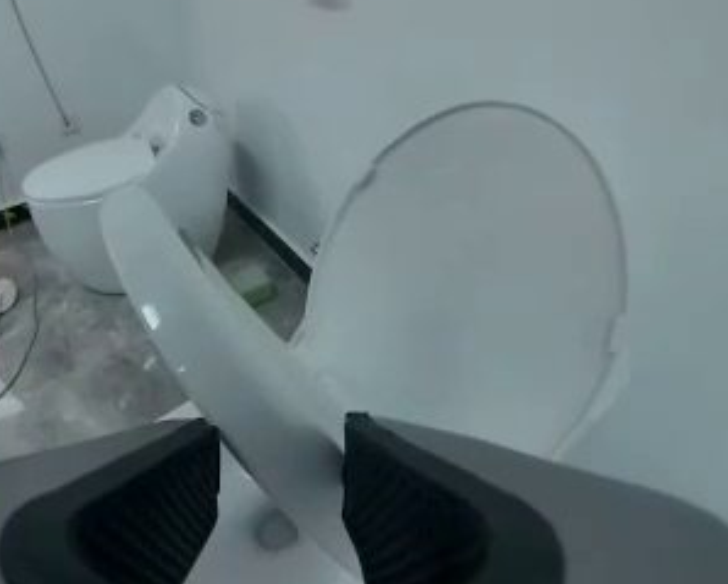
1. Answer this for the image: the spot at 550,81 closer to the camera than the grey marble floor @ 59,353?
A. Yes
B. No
A.
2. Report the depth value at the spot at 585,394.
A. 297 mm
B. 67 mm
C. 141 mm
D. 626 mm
A.
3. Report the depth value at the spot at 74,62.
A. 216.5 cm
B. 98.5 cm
B.
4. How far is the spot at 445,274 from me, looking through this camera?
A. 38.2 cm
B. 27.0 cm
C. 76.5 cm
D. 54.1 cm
A.
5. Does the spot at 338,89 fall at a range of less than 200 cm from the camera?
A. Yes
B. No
A.
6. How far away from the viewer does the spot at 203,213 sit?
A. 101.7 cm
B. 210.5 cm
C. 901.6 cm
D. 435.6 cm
A.
